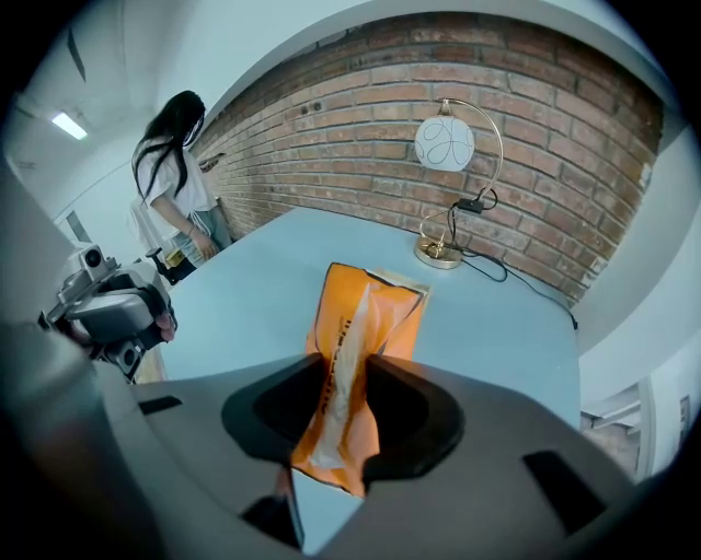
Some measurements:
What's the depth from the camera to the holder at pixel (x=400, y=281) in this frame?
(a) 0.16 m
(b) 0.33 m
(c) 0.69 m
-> (b)
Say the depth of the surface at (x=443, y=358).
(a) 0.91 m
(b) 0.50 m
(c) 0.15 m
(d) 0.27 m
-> (d)
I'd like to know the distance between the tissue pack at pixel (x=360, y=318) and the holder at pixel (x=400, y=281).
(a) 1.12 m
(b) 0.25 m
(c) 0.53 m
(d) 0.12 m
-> (b)
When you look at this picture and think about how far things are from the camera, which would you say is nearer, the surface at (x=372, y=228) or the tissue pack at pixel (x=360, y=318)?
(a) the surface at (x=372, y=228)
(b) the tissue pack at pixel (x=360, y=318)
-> (b)
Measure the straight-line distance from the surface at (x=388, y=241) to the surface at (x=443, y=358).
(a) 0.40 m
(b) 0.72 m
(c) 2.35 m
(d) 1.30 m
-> (a)
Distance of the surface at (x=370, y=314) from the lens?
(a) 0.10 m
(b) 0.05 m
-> (a)
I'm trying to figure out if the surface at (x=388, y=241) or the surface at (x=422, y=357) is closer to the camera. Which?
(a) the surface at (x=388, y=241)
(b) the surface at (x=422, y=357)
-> (b)
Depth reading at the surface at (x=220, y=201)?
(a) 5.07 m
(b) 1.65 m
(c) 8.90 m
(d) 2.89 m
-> (b)
